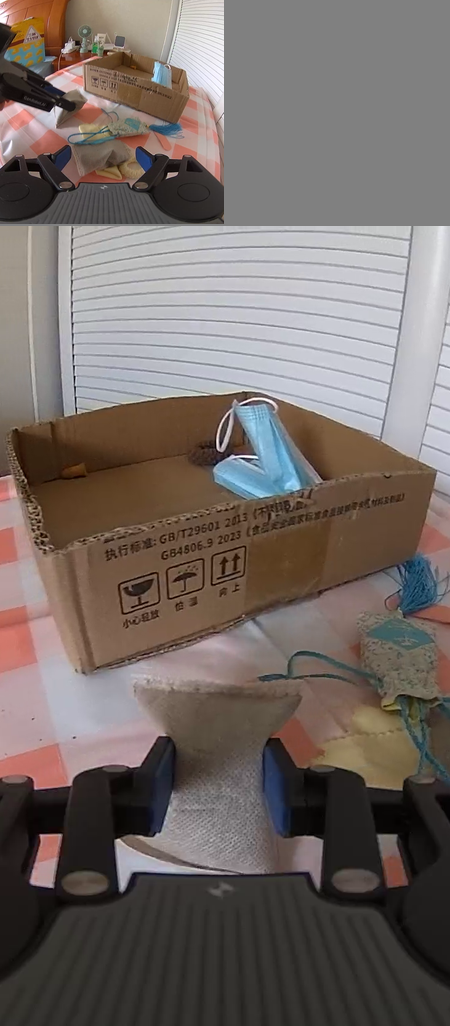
1. How far would I have to move to get from the pink nail file at <163, 140> to the patterned sachet at <129, 127> in a straight line? I need it in inches. Number only.
3.2
2. Camera distance of the patterned sachet at <129, 127>? I need it in inches. Number only.
8.8
3. The pink nail file at <163, 140> and the yellow bag at <28, 46>: which one is nearer to the camera?
pink nail file
4. Could you estimate how far the surface at <164, 49> is from the camera? I need it in inches. Number only.
36.8
5. What distance is the surface at <73, 188> from the camera at? I need it in inches. Number only.
2.0
6. Out of the surface at <158, 82> and the surface at <57, 130>, which is closer in?
surface at <57, 130>
7. Along the viewing direction, how far away is the surface at <110, 33>? I need it in inches. Number only.
36.0
8. The surface at <45, 45> is further than the surface at <209, 78> by how much? I need it in inches. Number only.
13.8
